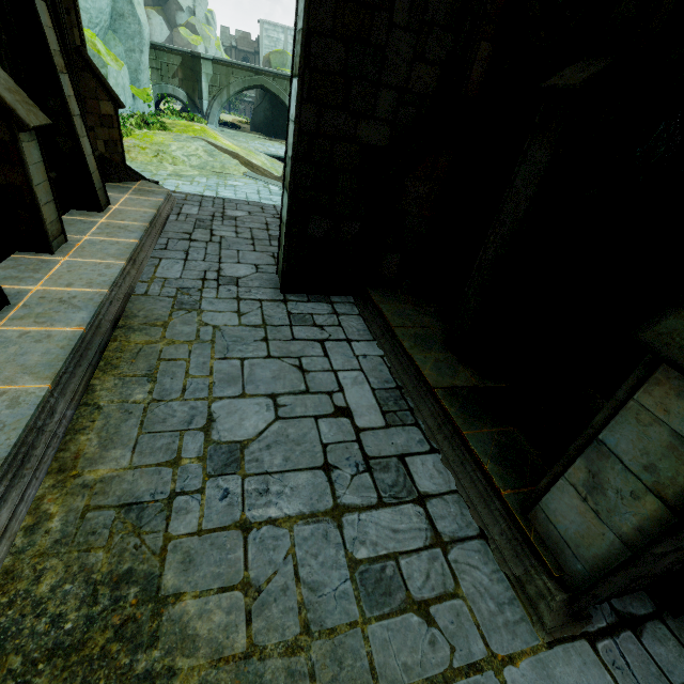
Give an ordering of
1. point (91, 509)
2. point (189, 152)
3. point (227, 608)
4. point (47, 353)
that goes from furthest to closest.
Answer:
point (189, 152) > point (47, 353) > point (91, 509) > point (227, 608)

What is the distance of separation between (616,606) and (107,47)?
27088mm

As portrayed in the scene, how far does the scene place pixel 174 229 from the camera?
8.91 m

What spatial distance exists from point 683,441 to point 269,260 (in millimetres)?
7750

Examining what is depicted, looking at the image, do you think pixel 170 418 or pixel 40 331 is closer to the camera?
pixel 170 418

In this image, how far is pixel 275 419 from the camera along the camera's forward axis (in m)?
4.28

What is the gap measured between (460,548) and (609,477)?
1.51m

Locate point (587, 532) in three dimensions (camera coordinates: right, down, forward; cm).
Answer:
(207, 161, 288)

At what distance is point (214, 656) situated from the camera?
7.96 feet

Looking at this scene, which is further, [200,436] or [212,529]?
[200,436]

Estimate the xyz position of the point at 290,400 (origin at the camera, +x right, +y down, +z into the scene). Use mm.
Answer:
(-697, 784, 4602)

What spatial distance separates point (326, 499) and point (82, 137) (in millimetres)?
9191

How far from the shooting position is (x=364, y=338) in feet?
20.4

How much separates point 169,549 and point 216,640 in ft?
2.65

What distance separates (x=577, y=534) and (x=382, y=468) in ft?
6.17

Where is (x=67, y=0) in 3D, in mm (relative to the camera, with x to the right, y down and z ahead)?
(-6387, -7956, 7969)

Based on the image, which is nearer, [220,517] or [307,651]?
[307,651]

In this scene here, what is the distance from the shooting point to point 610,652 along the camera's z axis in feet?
9.39

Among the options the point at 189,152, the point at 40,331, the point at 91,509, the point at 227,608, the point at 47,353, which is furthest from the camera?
the point at 189,152

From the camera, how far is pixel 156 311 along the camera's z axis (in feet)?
18.8

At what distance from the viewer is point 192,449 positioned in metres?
3.74

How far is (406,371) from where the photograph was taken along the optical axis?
540 cm

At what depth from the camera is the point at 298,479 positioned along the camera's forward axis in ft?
12.0
